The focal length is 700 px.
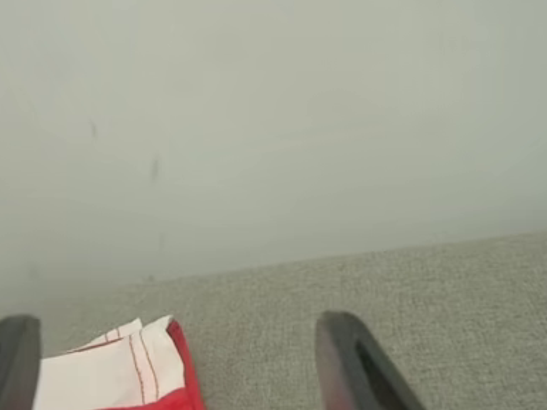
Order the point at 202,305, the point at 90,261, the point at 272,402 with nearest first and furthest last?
the point at 272,402, the point at 202,305, the point at 90,261

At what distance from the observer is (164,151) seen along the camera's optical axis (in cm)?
45.0

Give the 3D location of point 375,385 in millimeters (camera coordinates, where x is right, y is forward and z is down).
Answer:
(14, 93, 24)

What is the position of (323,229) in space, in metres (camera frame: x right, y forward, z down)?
(0.033, 0.476, 0.017)

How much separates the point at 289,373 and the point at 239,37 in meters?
0.24

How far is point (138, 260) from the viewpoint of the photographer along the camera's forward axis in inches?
19.43

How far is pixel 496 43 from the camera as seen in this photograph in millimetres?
413

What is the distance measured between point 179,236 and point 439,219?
0.17 meters

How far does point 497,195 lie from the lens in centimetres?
46.0

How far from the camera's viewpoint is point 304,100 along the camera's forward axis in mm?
432

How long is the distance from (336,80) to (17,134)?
0.672 ft

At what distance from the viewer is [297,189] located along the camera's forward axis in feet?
1.52

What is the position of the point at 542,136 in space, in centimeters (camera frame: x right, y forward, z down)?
(16.0, 44.1, -4.0)

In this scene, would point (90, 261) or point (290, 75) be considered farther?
point (90, 261)

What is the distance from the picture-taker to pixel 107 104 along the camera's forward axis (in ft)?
1.43

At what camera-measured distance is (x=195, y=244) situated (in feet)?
1.59

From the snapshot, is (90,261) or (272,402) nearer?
(272,402)

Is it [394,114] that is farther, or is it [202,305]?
[394,114]

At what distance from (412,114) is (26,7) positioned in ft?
0.78

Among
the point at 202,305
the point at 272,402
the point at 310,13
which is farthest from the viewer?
the point at 310,13

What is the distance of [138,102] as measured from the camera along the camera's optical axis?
435 millimetres

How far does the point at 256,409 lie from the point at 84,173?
28.5cm
